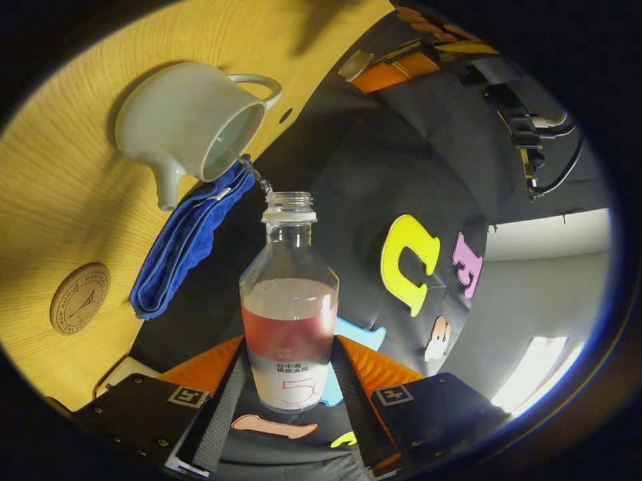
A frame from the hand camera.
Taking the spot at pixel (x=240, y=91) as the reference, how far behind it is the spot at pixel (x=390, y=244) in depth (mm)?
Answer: 606 millimetres
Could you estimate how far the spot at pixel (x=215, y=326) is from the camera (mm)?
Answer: 416 millimetres
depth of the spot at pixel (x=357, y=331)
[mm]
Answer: 587 millimetres
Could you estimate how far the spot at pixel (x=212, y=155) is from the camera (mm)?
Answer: 116 millimetres
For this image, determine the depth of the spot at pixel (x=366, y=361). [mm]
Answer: 99 millimetres
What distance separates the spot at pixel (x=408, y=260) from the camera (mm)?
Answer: 726 millimetres
